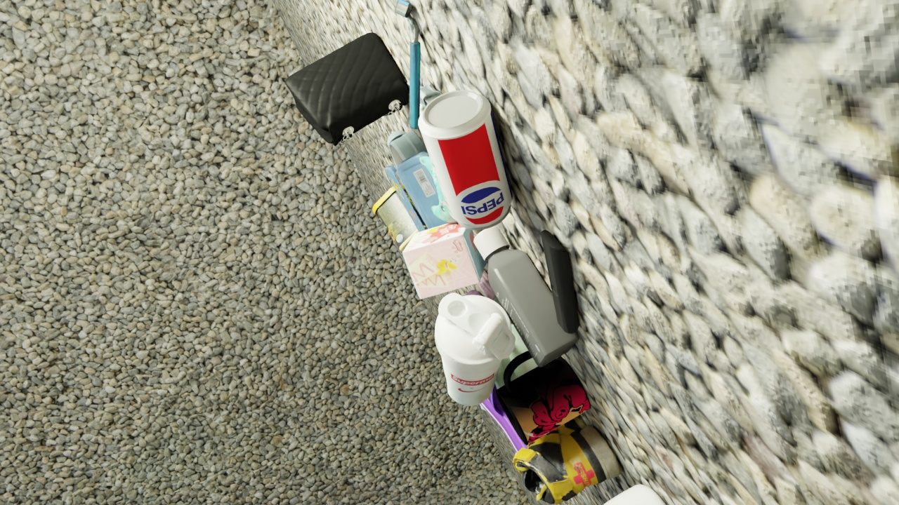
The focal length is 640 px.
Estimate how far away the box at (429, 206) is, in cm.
101.1
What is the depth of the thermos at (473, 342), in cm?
85.1
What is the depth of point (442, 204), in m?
0.905
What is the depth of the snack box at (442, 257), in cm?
94.3
